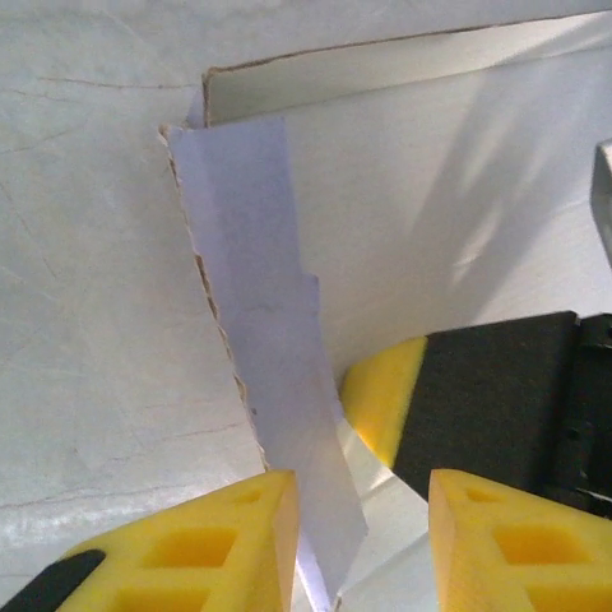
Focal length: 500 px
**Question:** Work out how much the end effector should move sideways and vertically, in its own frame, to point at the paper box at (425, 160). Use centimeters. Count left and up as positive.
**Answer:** -2.1, 4.4

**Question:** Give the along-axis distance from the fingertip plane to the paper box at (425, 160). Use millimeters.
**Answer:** 100

